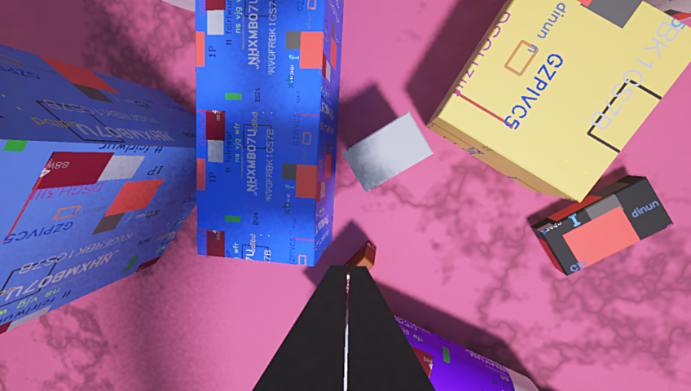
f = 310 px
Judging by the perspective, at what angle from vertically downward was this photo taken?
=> 11 deg.
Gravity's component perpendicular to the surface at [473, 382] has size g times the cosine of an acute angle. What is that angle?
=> 57 deg.
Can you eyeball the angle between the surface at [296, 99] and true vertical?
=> 90 deg.
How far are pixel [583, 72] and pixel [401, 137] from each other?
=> 9.5 cm.
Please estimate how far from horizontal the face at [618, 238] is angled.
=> 0 deg.
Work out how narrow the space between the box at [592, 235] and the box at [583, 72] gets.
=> 2.3 cm.
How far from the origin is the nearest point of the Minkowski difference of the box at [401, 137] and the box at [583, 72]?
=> 1.3 cm.
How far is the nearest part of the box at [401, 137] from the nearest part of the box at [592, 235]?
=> 9.4 cm.
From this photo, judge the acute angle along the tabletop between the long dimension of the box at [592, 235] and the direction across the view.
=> 32 deg.
